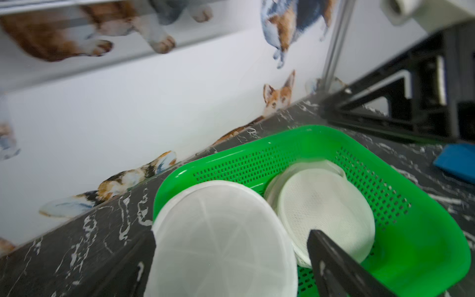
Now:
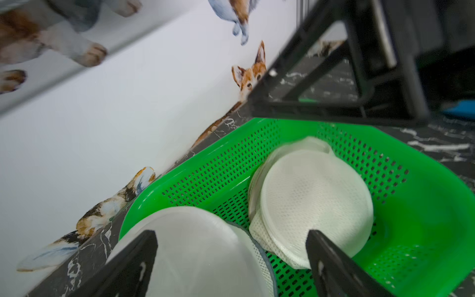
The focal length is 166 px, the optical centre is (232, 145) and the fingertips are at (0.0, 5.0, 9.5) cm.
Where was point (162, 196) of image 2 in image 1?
[192, 177]
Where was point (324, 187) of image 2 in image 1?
[335, 204]
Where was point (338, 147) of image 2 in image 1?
[351, 174]
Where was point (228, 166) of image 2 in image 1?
[248, 168]
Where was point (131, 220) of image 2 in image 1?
[165, 189]
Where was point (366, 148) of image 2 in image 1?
[377, 180]
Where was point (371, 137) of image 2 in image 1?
[384, 170]
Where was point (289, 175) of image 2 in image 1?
[306, 186]
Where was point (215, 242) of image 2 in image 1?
[255, 214]
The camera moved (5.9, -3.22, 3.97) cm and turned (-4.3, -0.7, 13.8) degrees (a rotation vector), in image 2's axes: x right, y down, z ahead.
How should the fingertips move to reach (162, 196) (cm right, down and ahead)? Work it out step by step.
Match in image 1: (192, 177)
Lens distortion: small
With the camera's turn undone = (192, 177) rotated by (4.3, 0.7, -13.8) degrees = (202, 172)
Parallax in x = 202 - 162 = 40 px
Pixels from centre = 202 - 232 = -30 px
Depth = (focal length * move right - pixels from centre * move ahead) / parallax = (166 * 5.9 - (-30) * 3.97) / 40 = (979.4 - (-119.1)) / 40 = 1098.5 / 40 = 27.5 cm
Right of the camera ≈ -11.5 cm
Down from the camera ≈ 7.9 cm
Offset = (right, down, depth) - fingertips = (-11.5, 7.9, 27.5) - (0.0, 5.0, 9.5) = (-11.5, 2.9, 18.0) cm
Would closing now pinch that exact spot? no
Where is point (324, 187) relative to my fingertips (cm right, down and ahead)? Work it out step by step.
Match in image 1: (335, 204)
Lens distortion: small, but non-square pixels can throw off triangulation
Estimated depth ≈ 25.3 cm
Right of the camera ≈ 14.1 cm
Down from the camera ≈ 6.1 cm
Offset = (right, down, depth) - fingertips = (14.1, 6.1, 25.3) - (0.0, 5.0, 9.5) = (14.1, 1.1, 15.8) cm
Would closing now pinch that exact spot? no
